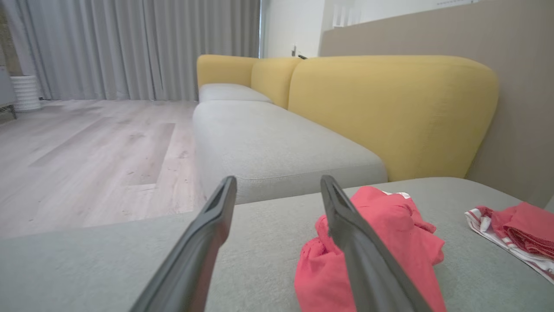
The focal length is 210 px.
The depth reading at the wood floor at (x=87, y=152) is 1.33 m.
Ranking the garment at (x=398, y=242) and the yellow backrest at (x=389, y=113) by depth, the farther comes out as the yellow backrest.
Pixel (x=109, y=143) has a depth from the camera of 1.48 m.
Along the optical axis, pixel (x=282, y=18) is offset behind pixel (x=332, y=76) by 1.31 m.
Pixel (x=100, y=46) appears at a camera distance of 2.64 m.
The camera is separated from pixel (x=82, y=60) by 2.62 m.
